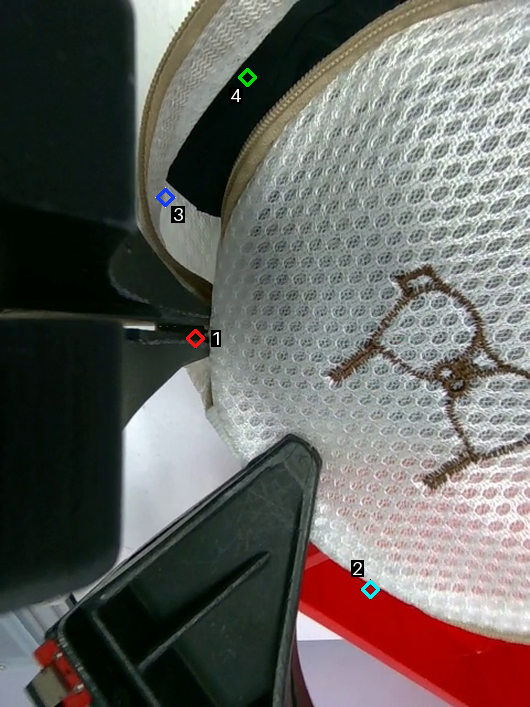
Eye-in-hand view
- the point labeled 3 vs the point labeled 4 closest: point labeled 4
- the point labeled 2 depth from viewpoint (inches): 17.3
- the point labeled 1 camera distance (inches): 4.7
